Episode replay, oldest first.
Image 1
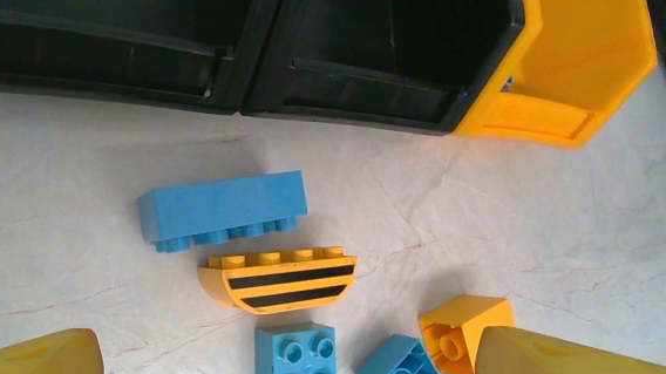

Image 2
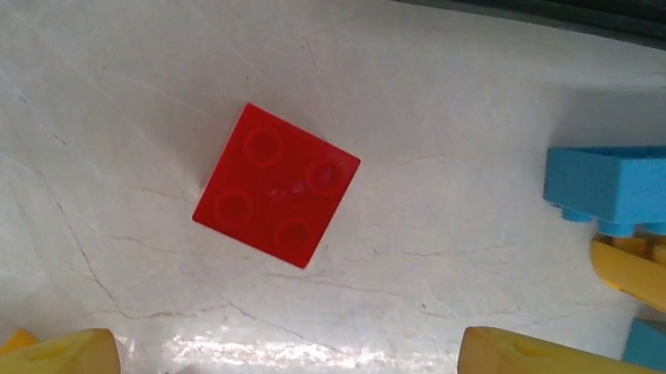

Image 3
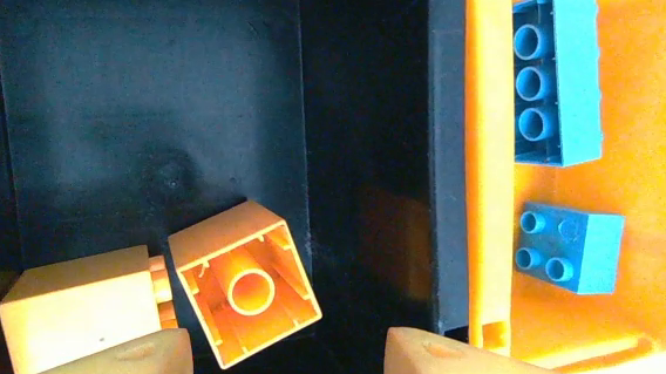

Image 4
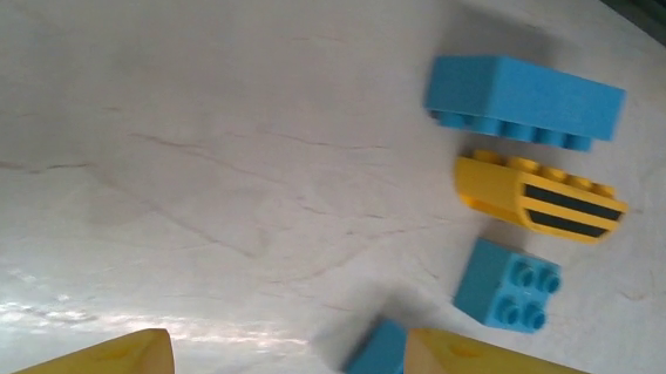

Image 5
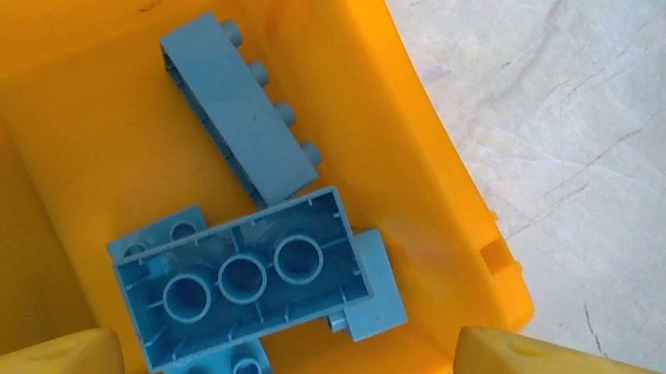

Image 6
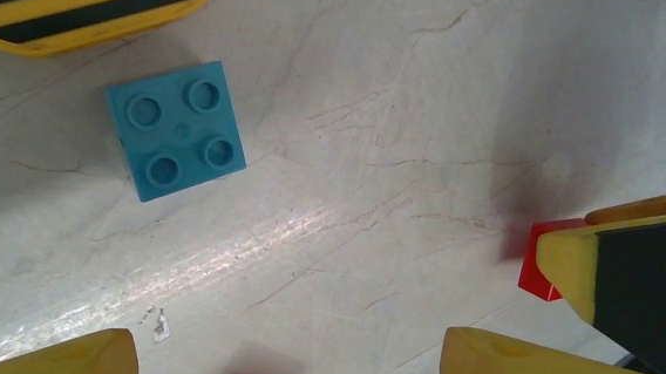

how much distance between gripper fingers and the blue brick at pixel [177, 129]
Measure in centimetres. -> Roughly 6.4cm.
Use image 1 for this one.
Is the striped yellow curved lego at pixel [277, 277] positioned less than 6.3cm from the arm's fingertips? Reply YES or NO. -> NO.
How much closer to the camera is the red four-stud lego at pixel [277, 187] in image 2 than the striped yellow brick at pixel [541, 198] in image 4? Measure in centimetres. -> 4.9cm.
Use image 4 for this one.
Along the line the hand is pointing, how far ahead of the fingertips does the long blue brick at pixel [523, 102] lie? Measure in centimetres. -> Roughly 7.4cm.
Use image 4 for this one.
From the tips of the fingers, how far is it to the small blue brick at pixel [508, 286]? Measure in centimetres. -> Roughly 12.4cm.
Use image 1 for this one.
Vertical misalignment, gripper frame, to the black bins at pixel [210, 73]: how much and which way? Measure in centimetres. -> Up by 3.2cm.
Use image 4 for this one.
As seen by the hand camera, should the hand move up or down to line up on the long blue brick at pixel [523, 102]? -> Up.
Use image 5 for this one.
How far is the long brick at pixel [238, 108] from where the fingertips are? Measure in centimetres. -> Roughly 7.8cm.
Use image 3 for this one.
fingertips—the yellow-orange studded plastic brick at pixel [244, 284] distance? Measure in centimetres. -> Roughly 4.3cm.
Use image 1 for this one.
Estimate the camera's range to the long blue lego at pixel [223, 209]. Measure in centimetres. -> Roughly 17.9cm.
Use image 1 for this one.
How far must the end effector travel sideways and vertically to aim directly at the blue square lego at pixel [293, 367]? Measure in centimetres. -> Right by 0.4cm, then down by 8.6cm.
